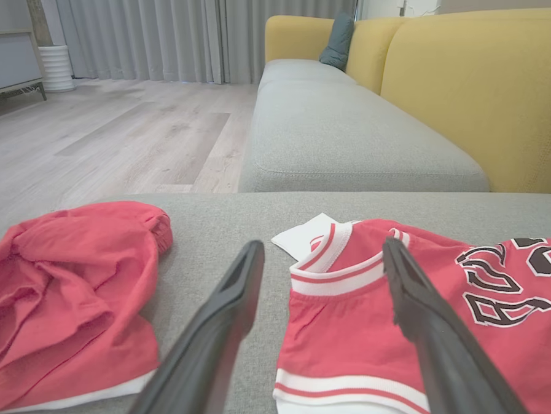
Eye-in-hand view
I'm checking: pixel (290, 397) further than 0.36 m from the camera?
Nope.

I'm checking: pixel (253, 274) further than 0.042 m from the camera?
Yep.

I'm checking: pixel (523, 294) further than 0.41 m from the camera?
Nope.

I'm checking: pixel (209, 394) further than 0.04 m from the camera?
Yep.

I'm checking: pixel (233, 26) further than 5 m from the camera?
Nope.

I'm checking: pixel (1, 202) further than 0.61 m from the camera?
Yep.

